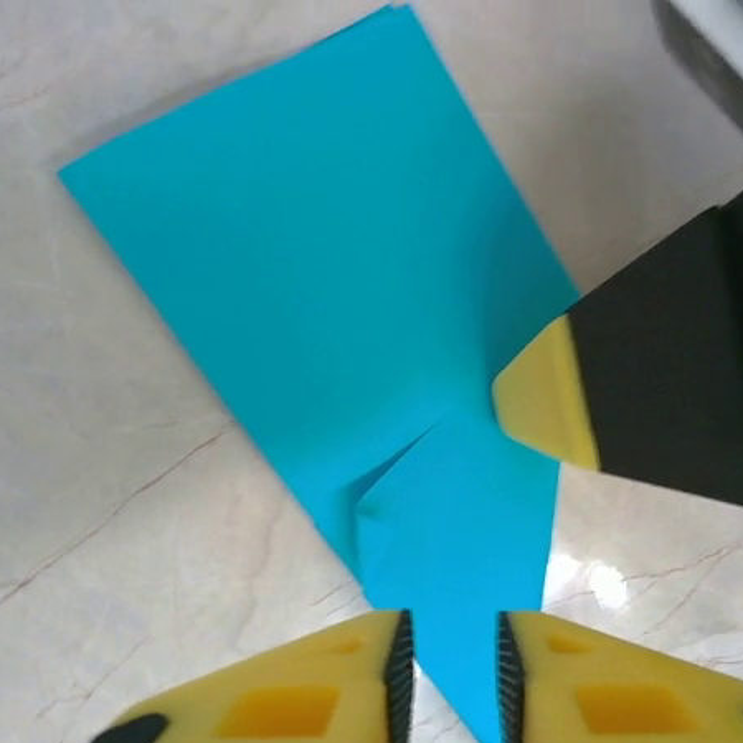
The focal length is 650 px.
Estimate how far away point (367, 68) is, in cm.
16.3
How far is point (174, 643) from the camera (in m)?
0.151
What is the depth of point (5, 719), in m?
0.140
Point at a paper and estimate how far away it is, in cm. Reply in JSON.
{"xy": [321, 222], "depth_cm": 16.0}
